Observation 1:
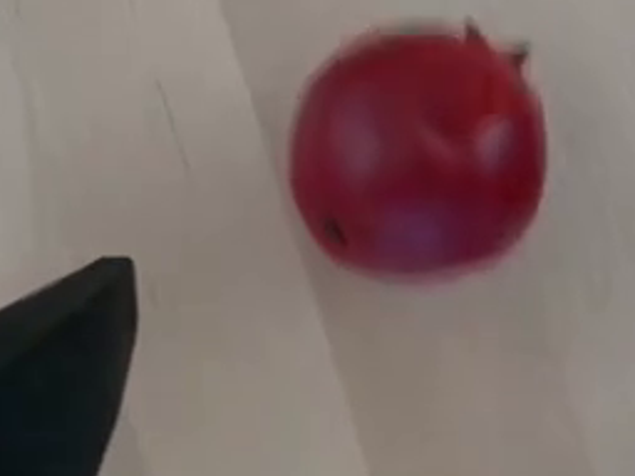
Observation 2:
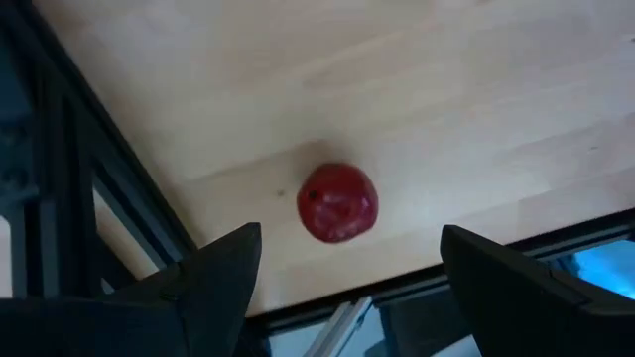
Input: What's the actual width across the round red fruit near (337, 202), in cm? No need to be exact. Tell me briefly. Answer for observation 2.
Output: roughly 5 cm
